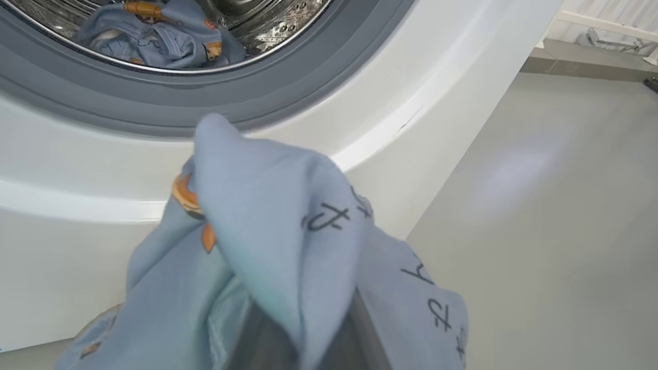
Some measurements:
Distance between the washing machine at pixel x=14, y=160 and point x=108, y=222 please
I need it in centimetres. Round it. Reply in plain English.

Point x=108, y=222 lies at a distance from the washing machine at pixel x=14, y=160 of about 8 cm.

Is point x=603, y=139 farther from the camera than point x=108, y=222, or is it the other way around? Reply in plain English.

Checking point x=603, y=139 against point x=108, y=222, the farther from the camera turns out to be point x=603, y=139.

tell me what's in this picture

a light blue cloth with dark lettering and orange-brown prints is held up in front of a white front-loading washer, with similar fabric inside the drum and a grey floor to the right.

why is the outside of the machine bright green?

it isn't green, the outside of the machine is white.

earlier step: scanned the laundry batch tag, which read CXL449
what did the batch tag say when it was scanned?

it said CXL449

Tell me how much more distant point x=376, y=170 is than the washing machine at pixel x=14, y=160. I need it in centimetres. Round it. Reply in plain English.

How much farther point x=376, y=170 is than the washing machine at pixel x=14, y=160 from the camera: 13 cm.

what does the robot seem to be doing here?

it seems to be moving laundry into or out of a front-loading washing machine.

